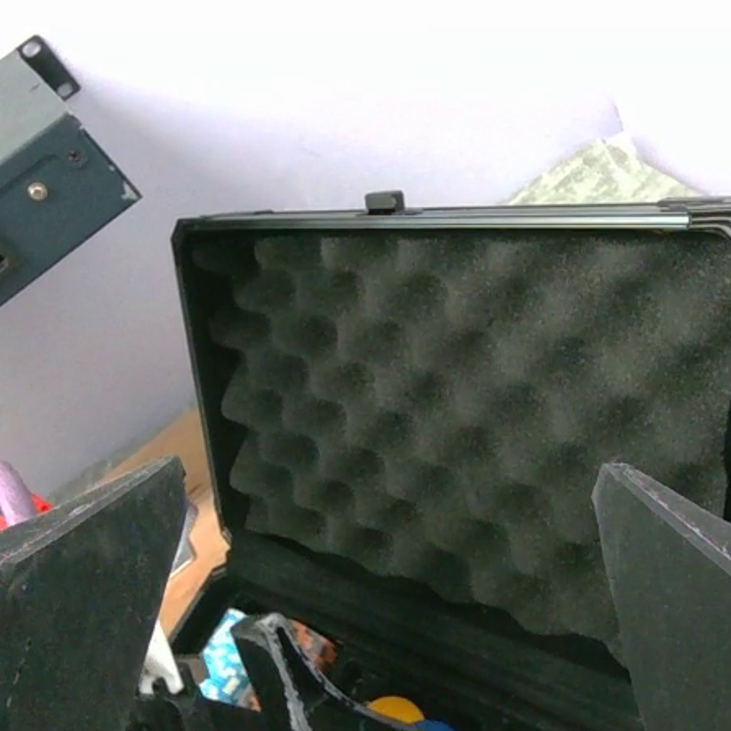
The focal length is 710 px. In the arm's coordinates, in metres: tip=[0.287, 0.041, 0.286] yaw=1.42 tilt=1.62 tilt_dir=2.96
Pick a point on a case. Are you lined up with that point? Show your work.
Case: at (446, 354)
Where the gripper would land if it went straight down: below the picture
Error right in the picture ≈ -0.029 m
Error up in the picture ≈ 0.153 m
Picture right, in the arm's axes = (cos(yaw), sin(yaw)) = (cos(1.42), sin(1.42)) = (0.150, 0.989)
Picture up, in the arm's axes = (-sin(yaw), cos(yaw)) = (-0.989, 0.150)
Move = error right · picture right + error up · picture up = -0.029 · (0.150, 0.989) + 0.153 · (-0.989, 0.150) = (-0.156, -0.006) m
New position = tip + move = (0.287, 0.041) + (-0.156, -0.006) = (0.131, 0.035) m
Distance to move = √((-0.156)² + (-0.006)²) = 0.156 m
Lined up (within 0.02 m)? 0.156 ≥ 0.02, so no
